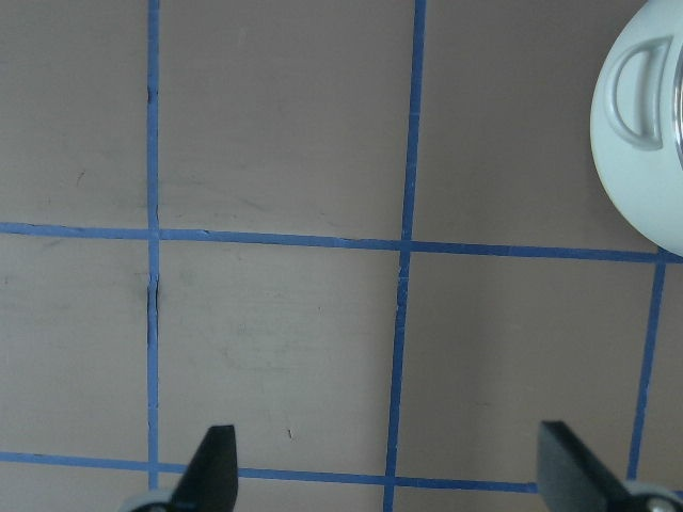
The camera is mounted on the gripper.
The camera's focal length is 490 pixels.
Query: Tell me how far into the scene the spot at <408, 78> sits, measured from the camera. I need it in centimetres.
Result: ~44.8 centimetres
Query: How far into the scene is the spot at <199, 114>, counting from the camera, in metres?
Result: ~0.457 metres
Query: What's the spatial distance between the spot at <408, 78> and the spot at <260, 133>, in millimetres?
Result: ~144 millimetres
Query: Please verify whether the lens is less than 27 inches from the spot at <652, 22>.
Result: yes
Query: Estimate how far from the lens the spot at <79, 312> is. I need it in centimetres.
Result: ~48.3 centimetres
